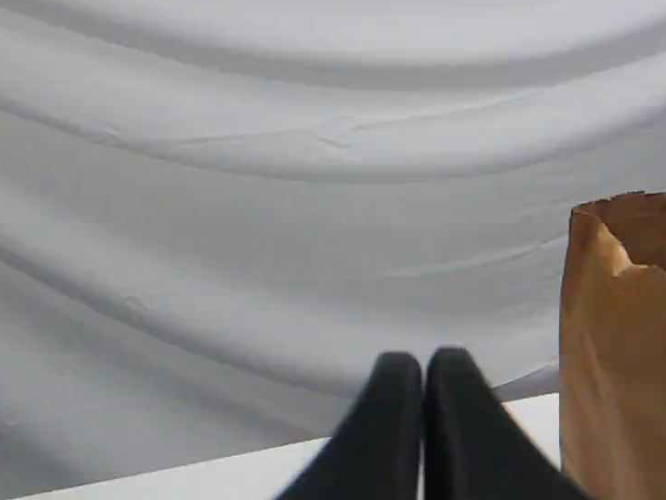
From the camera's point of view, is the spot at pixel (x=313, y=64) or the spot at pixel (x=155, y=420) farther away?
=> The spot at pixel (x=155, y=420) is the more distant one.
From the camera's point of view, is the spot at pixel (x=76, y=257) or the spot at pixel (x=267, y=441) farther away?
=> The spot at pixel (x=267, y=441) is the more distant one.
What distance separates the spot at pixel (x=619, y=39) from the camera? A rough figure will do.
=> Close to 115 cm.
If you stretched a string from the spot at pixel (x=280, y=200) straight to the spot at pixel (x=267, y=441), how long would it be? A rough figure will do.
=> Estimated: 43 cm.
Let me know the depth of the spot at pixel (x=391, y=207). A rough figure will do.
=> 120 cm.
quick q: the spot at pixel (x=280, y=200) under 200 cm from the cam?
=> Yes
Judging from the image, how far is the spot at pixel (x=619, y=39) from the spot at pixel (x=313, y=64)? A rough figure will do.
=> I get 45 cm.
